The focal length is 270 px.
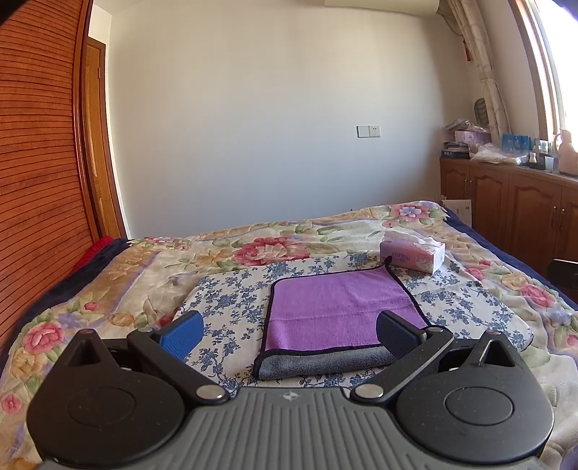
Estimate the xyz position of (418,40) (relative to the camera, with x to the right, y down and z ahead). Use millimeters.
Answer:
(1017, -1683, 1475)

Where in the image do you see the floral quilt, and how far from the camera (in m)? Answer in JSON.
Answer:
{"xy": [152, 268], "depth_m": 0.847}

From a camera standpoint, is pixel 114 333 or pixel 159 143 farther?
pixel 159 143

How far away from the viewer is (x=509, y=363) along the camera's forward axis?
65 mm

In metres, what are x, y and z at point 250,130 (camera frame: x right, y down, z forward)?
(-0.293, -0.841, 1.745)

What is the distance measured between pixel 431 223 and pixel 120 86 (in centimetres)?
234.9

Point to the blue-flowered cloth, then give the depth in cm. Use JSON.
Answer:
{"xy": [232, 300], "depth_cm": 60.6}

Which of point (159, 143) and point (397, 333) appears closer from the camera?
point (397, 333)

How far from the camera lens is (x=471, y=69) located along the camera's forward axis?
1466 mm

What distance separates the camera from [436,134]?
1.763 metres

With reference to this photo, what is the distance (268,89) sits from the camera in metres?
1.644

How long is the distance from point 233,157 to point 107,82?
133.7cm

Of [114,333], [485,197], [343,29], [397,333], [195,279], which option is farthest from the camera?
[343,29]

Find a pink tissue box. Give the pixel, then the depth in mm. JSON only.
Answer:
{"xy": [412, 256], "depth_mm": 624}

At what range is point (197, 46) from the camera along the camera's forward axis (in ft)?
4.846

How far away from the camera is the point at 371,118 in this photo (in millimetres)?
1735

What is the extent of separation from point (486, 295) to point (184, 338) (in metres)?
0.583

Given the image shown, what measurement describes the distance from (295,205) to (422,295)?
1518mm

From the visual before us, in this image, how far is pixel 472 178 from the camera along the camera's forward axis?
1459 mm

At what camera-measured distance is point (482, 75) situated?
1.232 metres
